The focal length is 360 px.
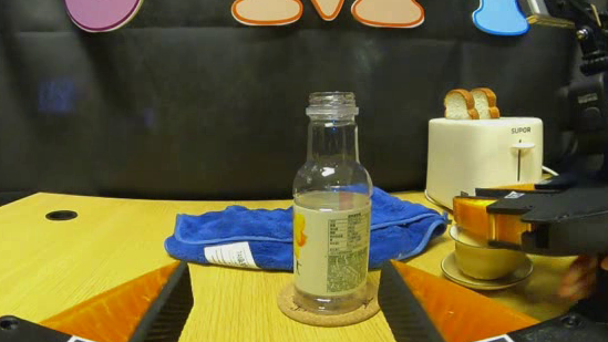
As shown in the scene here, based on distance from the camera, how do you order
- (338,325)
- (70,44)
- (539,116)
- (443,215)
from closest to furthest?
1. (338,325)
2. (443,215)
3. (70,44)
4. (539,116)

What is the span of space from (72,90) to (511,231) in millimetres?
716

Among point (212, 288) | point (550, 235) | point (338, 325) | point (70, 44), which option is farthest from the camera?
point (70, 44)

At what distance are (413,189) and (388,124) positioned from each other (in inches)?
6.36

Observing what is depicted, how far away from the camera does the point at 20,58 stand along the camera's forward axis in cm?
51.2

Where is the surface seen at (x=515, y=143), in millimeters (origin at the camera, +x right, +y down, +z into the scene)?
(299, -32, 436)

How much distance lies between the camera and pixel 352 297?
29.1 centimetres

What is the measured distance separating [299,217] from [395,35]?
467mm

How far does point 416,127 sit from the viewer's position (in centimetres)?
63.8

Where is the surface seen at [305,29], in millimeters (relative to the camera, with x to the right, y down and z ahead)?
(4, -276, 566)

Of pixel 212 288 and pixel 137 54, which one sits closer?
pixel 212 288

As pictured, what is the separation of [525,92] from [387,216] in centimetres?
49.4

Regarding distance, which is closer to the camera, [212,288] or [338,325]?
[338,325]

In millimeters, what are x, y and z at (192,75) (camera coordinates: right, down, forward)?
(-200, -189, 587)

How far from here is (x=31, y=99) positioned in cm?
54.2

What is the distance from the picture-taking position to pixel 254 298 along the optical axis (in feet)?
1.069

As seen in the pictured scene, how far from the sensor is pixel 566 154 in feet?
2.358

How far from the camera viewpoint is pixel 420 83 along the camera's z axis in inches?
24.12

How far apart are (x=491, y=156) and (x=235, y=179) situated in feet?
1.467

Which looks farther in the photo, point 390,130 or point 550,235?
point 390,130

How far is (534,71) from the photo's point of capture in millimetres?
642

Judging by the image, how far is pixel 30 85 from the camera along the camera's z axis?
534 millimetres

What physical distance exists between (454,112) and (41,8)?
2.693ft
